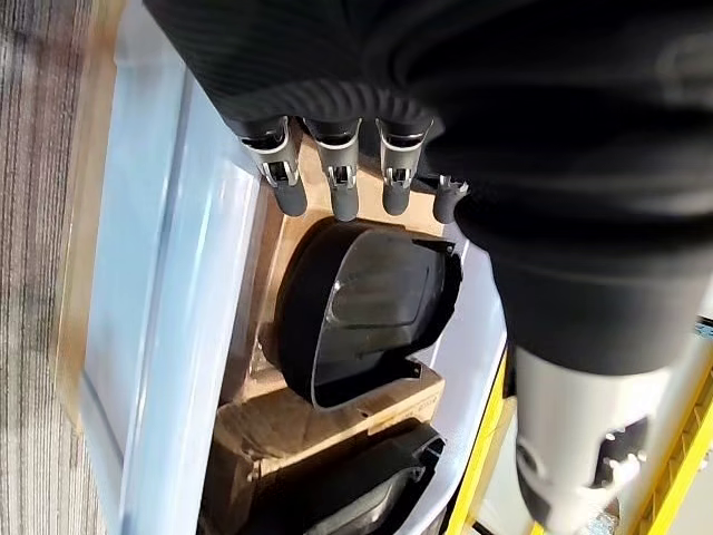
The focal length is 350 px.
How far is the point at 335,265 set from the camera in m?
0.237

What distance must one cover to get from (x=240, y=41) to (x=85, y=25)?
1.511 ft

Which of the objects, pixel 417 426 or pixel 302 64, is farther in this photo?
pixel 417 426

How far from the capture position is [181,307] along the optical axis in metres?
0.126

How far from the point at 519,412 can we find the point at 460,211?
0.147 ft

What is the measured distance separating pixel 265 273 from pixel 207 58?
183 millimetres

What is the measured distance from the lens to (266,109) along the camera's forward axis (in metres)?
0.088

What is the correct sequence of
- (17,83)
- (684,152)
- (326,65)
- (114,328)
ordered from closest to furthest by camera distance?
1. (684,152)
2. (326,65)
3. (114,328)
4. (17,83)

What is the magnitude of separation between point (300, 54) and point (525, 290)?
60 millimetres

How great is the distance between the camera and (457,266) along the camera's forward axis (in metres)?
0.441

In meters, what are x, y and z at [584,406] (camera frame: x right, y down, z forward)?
(0.039, 0.021, 0.061)

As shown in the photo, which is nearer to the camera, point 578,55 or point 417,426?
point 578,55

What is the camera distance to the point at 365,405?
341 millimetres

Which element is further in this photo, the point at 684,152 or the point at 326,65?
the point at 326,65

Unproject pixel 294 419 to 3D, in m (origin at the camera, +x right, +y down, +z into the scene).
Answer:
(-0.060, 0.113, 0.294)

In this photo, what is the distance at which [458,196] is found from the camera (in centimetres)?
14.9

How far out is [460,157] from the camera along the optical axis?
0.197ft

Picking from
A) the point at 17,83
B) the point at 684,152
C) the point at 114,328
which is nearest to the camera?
the point at 684,152

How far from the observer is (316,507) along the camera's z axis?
0.865 feet

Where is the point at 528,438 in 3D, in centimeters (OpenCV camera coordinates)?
(3.4, 3.2, 7.3)

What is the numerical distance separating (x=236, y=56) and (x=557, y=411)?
0.093 meters

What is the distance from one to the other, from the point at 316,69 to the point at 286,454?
0.263 metres

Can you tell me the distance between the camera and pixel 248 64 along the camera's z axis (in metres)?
0.071
